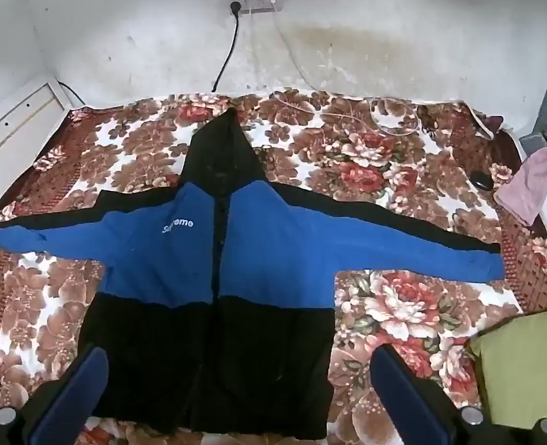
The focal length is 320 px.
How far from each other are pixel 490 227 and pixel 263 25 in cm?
98.9

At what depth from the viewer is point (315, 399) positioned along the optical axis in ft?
1.55

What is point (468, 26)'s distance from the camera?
0.83 meters

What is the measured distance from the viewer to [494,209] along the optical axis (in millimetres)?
859

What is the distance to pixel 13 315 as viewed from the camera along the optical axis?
57.1 cm

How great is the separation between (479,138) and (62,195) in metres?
1.49

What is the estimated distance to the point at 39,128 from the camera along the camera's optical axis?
1079 millimetres

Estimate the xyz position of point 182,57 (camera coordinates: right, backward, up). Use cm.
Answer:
(-33.7, -111.2, 65.7)

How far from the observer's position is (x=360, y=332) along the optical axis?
59.3 cm

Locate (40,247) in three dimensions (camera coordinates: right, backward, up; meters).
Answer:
(-0.652, -0.730, -0.052)

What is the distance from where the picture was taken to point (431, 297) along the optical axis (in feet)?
2.13

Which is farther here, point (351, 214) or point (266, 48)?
point (266, 48)

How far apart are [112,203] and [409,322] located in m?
0.82

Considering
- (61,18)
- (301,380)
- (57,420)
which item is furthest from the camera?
(61,18)

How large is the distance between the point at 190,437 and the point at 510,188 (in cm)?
115.8

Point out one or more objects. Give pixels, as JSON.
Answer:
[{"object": "folded green cloth", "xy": [543, 375]}, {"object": "pink cloth", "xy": [530, 181]}]

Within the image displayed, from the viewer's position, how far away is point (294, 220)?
0.77 m

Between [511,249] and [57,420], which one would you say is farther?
[511,249]
